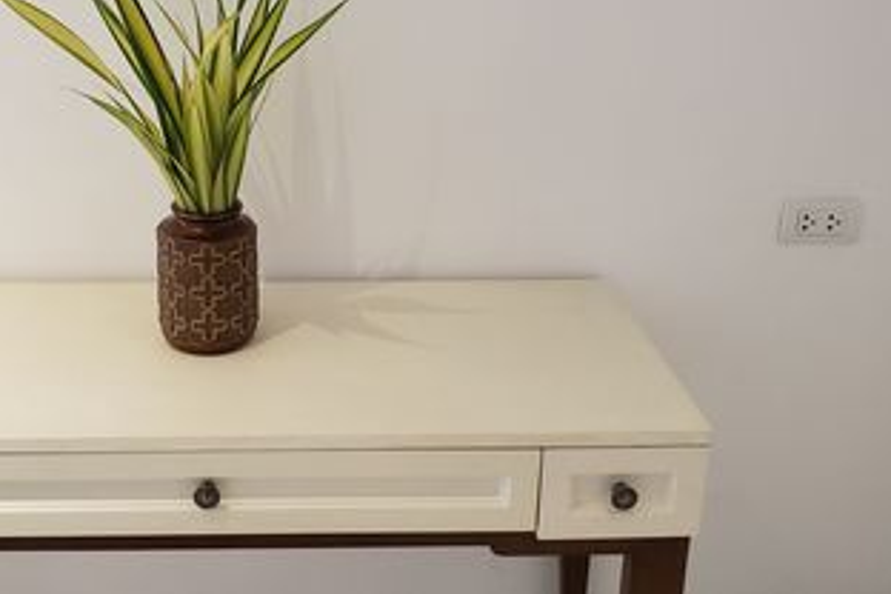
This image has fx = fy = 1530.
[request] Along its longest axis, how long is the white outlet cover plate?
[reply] about 0.11 m
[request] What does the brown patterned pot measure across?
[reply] about 0.12 m
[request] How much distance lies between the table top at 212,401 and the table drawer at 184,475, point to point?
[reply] about 0.10 m
